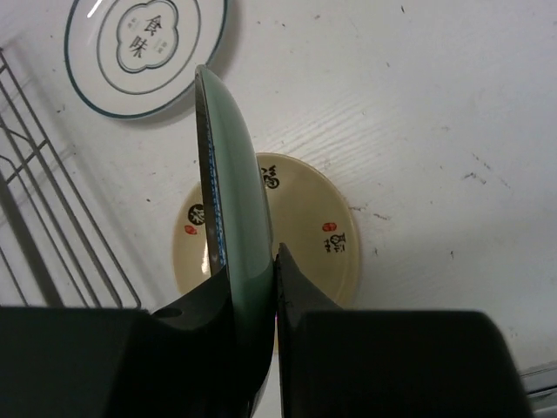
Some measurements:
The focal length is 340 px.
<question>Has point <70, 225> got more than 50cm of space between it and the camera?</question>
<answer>no</answer>
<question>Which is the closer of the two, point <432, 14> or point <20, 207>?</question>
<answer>point <432, 14></answer>
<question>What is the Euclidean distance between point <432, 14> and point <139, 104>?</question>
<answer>around 25.7cm</answer>
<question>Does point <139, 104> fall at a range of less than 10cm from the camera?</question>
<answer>no</answer>
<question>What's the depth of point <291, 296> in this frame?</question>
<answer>around 8.9cm</answer>
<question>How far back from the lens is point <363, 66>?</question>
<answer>around 26.0cm</answer>
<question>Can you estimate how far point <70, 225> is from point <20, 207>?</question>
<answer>around 7.3cm</answer>
